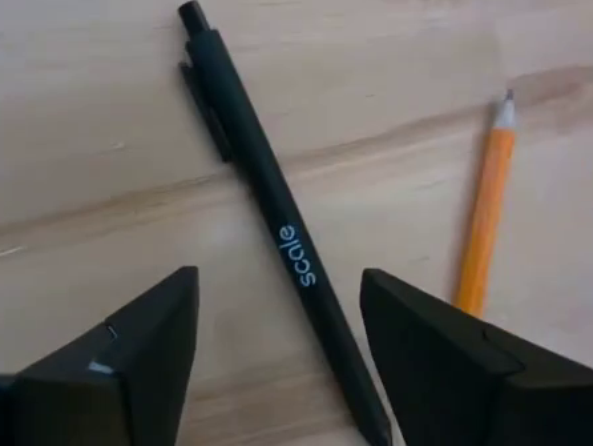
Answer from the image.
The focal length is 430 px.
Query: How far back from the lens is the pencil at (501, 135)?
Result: 14.2 cm
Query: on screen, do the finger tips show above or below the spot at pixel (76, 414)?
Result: above
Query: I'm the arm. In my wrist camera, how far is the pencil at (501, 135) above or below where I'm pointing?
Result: up 3.0 cm
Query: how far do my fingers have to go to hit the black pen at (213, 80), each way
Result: left 1.8 cm; up 4.9 cm; forward 2.5 cm
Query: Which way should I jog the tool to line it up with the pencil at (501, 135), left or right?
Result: right
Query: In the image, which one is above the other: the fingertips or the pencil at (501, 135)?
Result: the pencil at (501, 135)
